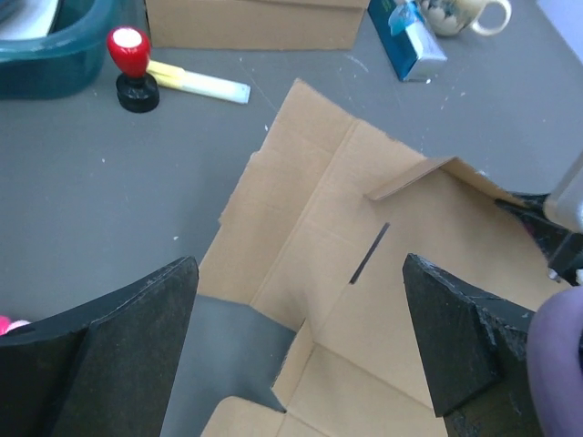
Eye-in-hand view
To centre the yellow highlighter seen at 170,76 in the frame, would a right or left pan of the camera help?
left

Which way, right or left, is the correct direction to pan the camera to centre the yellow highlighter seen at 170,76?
left

